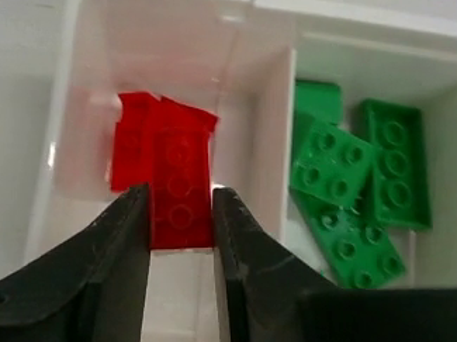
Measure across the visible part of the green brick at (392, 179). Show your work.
Physical size ≈ 6.3 cm
Endpoints: (386, 101), (396, 225)
Size in the image = sqrt((396 - 386)^2 + (225 - 101)^2) = 124 px
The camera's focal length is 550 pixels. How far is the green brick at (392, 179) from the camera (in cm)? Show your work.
Depth = focal length * physical size / size in the image = 550 * 6.3 / 124 = 27.9 cm
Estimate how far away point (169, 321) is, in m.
0.26
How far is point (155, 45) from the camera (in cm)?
23.9
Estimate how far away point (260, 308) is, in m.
0.07
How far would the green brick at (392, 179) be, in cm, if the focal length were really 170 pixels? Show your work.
Depth = focal length * physical size / size in the image = 170 * 6.3 / 124 = 8.6 cm
